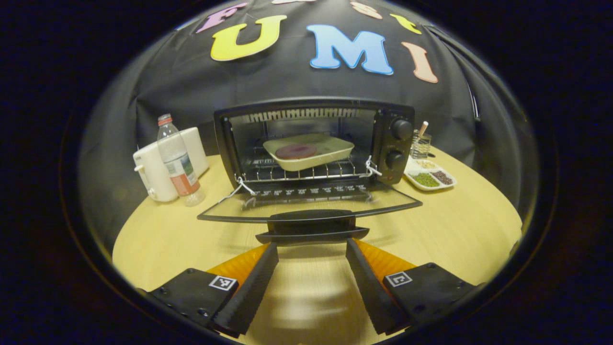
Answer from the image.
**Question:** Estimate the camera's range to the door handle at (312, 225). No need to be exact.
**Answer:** approximately 5 in

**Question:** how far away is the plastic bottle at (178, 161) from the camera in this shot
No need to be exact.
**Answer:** approximately 9 in

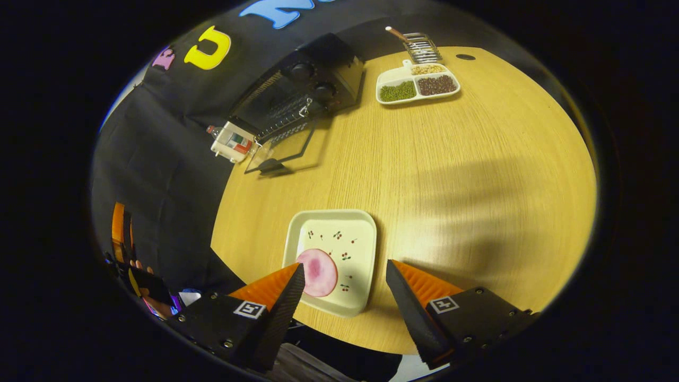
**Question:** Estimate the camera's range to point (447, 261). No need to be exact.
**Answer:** approximately 6 in

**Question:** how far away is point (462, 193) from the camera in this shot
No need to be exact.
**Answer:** approximately 6 in

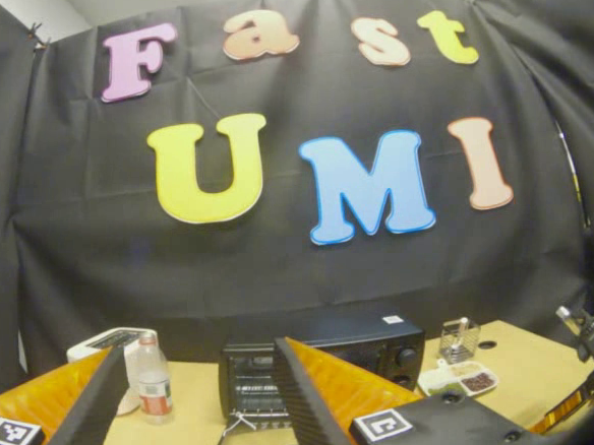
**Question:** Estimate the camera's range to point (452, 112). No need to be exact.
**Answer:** approximately 35 in

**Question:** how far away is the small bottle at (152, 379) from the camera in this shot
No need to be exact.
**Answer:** approximately 19 in

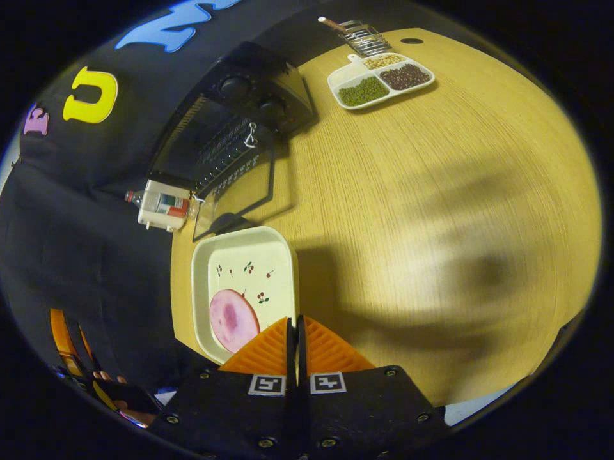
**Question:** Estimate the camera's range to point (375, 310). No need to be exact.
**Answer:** approximately 6 in

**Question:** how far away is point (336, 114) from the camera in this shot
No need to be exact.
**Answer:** approximately 9 in

